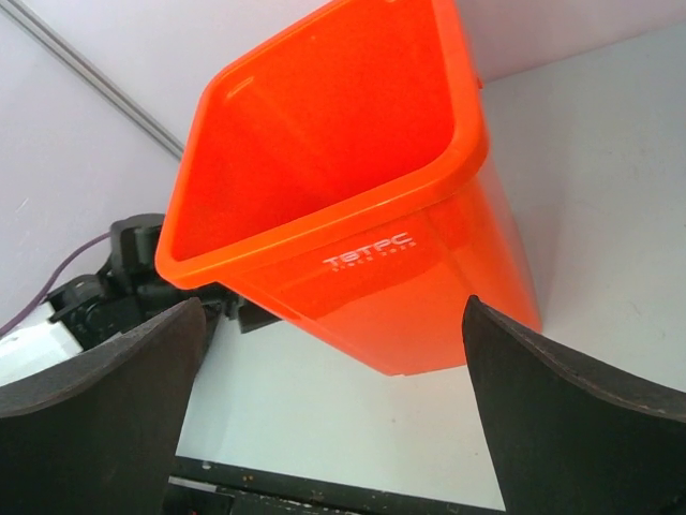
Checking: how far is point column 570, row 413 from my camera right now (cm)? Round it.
roughly 8 cm

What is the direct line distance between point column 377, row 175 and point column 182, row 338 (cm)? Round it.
roughly 56 cm

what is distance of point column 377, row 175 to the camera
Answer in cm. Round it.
roughly 66 cm

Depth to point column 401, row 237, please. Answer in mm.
roughly 361 mm

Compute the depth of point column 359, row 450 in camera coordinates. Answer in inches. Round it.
roughly 25 in

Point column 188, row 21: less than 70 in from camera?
yes

